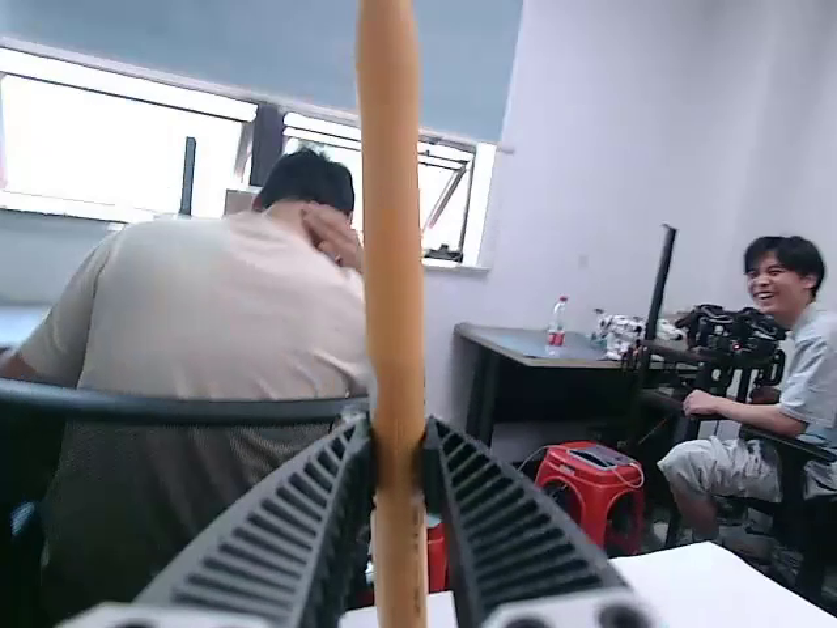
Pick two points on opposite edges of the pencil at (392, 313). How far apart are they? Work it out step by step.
Actual size: about 1.1 cm
Opposite edges: (365, 314), (422, 313)
Size in the image = sqrt((422 - 365)^2 + (314 - 313)^2) = 57 px
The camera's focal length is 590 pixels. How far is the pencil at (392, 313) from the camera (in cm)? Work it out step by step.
Distance from the camera = focal length * actual size / size in the image = 590 * 1.1 / 57 = 11.4 cm
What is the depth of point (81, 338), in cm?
73.6
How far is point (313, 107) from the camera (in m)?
2.19
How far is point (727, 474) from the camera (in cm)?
204.7
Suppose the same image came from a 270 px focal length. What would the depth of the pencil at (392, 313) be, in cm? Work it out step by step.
Distance from the camera = focal length * actual size / size in the image = 270 * 1.1 / 57 = 5.2 cm
